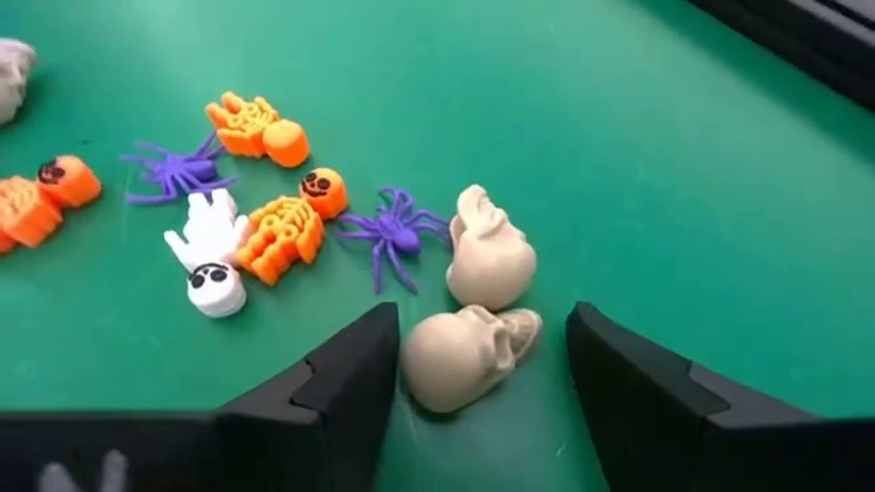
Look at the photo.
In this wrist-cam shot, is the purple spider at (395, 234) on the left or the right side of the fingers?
Left, that's it.
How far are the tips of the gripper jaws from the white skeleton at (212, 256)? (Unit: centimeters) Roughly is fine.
Approximately 7 centimeters.
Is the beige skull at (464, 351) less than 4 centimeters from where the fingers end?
yes
